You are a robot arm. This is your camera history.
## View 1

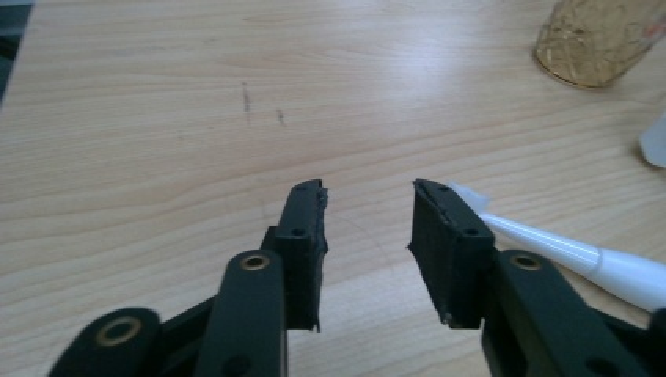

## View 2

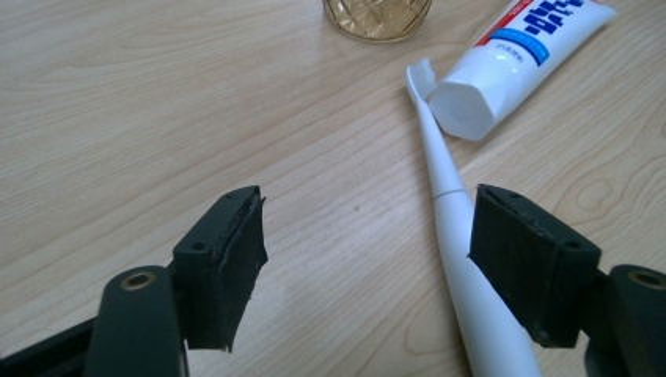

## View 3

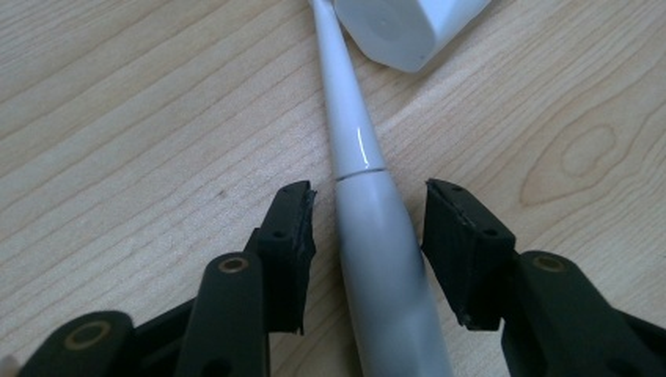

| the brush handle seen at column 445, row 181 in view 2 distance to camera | 0.166 m |
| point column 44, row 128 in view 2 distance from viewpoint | 0.188 m |
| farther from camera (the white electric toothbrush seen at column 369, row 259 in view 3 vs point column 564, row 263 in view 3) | the white electric toothbrush seen at column 369, row 259 in view 3 |
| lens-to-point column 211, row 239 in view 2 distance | 0.071 m |
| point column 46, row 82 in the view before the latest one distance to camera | 0.200 m |
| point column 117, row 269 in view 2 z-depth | 0.159 m |
